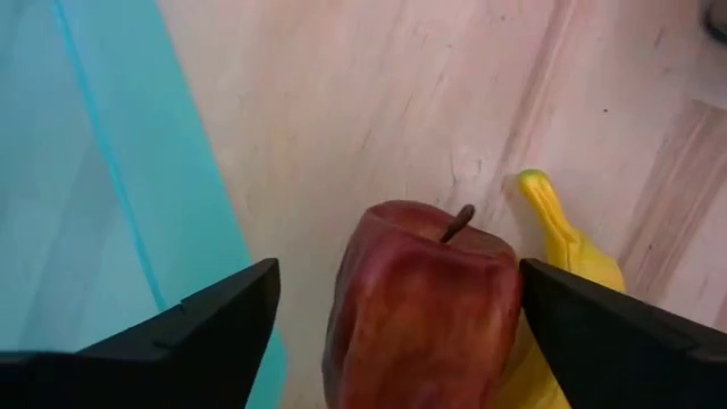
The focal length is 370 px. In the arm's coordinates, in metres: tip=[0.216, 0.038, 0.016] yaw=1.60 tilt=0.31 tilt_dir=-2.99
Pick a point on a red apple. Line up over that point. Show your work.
Red apple: at (423, 319)
Going straight down, the gripper lands at: (400, 272)
Offset right in the picture ≈ 0.005 m
Offset up in the picture ≈ -0.006 m
Picture right, in the arm's axes = (cos(yaw), sin(yaw)) = (cos(1.60), sin(1.60)) = (-0.029, 1.000)
Picture up, in the arm's axes = (-sin(yaw), cos(yaw)) = (-1.000, -0.029)
Move = offset right * picture right + offset up * picture up = 0.005 * (-0.029, 1.000) + (-0.006) * (-1.000, -0.029) = (0.006, 0.005) m
New position = tip + move = (0.216, 0.038) + (0.006, 0.005) = (0.222, 0.043) m
Distance to move = sqrt(0.006^2 + 0.005^2) = 0.008 m
Already lined up (within 0.02 m)? 0.008 < 0.02, so yes
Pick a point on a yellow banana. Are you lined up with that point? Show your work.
Yellow banana: at (531, 391)
Going straight down, the gripper lands at: (400, 272)
Offset right in the picture ≈ 0.042 m
Offset up in the picture ≈ -0.039 m
Picture right, in the arm's axes = (cos(yaw), sin(yaw)) = (cos(1.60), sin(1.60)) = (-0.029, 1.000)
Picture up, in the arm's axes = (-sin(yaw), cos(yaw)) = (-1.000, -0.029)
Move = offset right * picture right + offset up * picture up = 0.042 * (-0.029, 1.000) + (-0.039) * (-1.000, -0.029) = (0.038, 0.043) m
New position = tip + move = (0.216, 0.038) + (0.038, 0.043) = (0.254, 0.081) m
Distance to move = sqrt(0.038^2 + 0.043^2) = 0.057 m
Lined up (within 0.02 m)? 0.057 >= 0.02, so no
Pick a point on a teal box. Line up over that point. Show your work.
Teal box: at (122, 236)
Going straight down, the gripper lands at: (400, 272)
Offset right in the picture ≈ -0.108 m
Offset up in the picture ≈ 0.006 m
Picture right, in the arm's axes = (cos(yaw), sin(yaw)) = (cos(1.60), sin(1.60)) = (-0.029, 1.000)
Picture up, in the arm's axes = (-sin(yaw), cos(yaw)) = (-1.000, -0.029)
Move = offset right * picture right + offset up * picture up = -0.108 * (-0.029, 1.000) + 0.006 * (-1.000, -0.029) = (-0.003, -0.108) m
New position = tip + move = (0.216, 0.038) + (-0.003, -0.108) = (0.213, -0.070) m
Distance to move = sqrt((-0.003)^2 + (-0.108)^2) = 0.108 m
Already lined up (within 0.02 m)? 0.108 >= 0.02, so no
